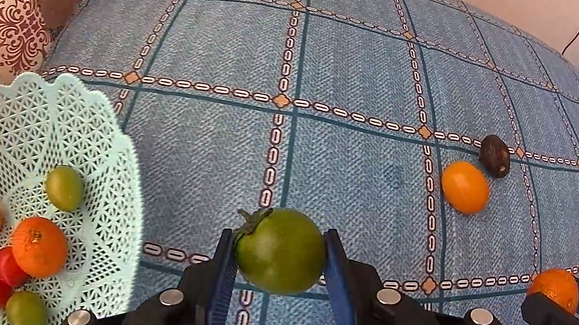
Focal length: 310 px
the green tomato at pixel (279, 244) or the pale blue lattice basket at pixel (28, 127) nearer to camera Answer: the green tomato
For my lab report, what is the width of the green tomato at pixel (279, 244)? Answer in cm. Answer: 3.3cm
I'm wondering how far the dark wrinkled fruit at pixel (493, 154) is from the smooth orange fruit at pixel (465, 186). Answer in cm. Answer: 5.6cm
Need depth of the smooth orange fruit at pixel (465, 186) from the camera. Answer in cm. Answer: 20.3cm
